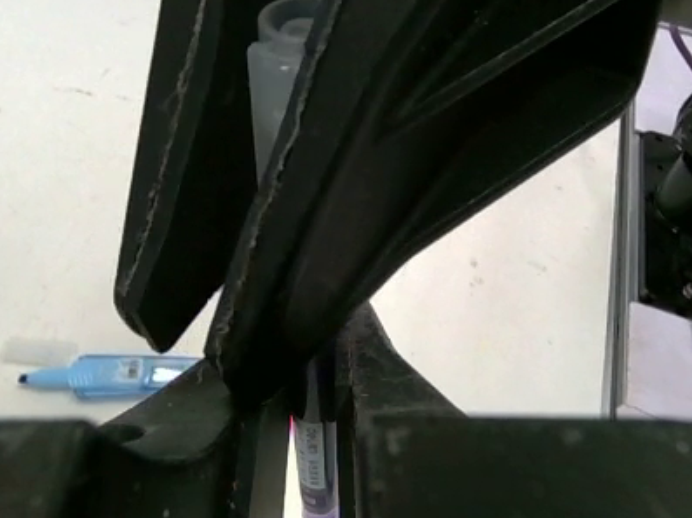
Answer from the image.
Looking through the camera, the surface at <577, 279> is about 535 millimetres away.
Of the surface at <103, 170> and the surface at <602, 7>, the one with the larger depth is the surface at <103, 170>.
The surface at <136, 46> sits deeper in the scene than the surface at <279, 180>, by 559 millimetres.
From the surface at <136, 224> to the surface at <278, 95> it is 24 millimetres.
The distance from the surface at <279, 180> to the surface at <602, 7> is 50 millimetres.
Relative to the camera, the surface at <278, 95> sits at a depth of 83 millimetres.
